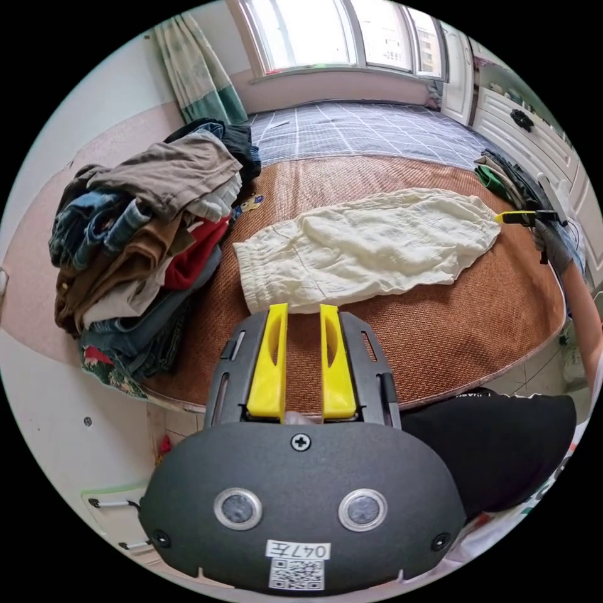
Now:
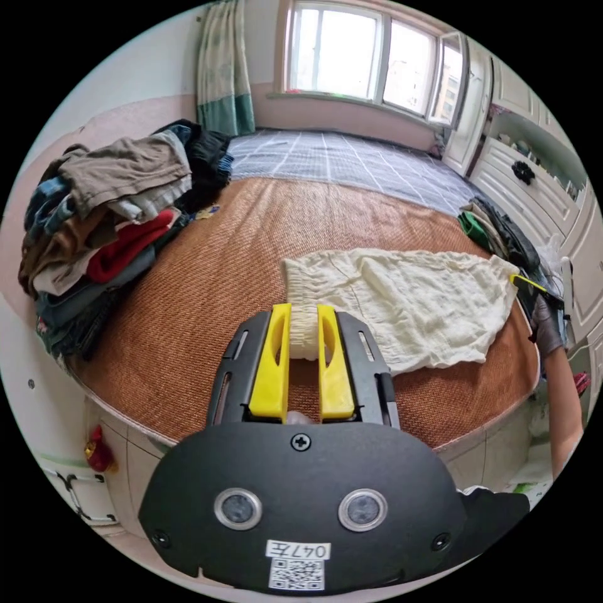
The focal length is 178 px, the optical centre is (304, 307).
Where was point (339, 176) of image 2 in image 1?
[359, 146]
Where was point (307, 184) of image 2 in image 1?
[335, 159]
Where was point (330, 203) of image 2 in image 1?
[364, 175]
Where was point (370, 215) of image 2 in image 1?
[403, 181]
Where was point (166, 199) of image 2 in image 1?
[232, 195]
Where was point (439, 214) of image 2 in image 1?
[458, 170]
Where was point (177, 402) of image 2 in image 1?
[299, 377]
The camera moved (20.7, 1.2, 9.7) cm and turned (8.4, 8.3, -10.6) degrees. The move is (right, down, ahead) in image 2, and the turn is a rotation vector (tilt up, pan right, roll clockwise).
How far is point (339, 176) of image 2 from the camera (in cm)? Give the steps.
Match in image 1: (359, 146)
Lens distortion: too large to triangulate
Depth ~ 116.9 cm
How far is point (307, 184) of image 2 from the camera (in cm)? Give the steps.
Match in image 1: (335, 159)
Lens distortion: too large to triangulate
Depth ~ 102.3 cm
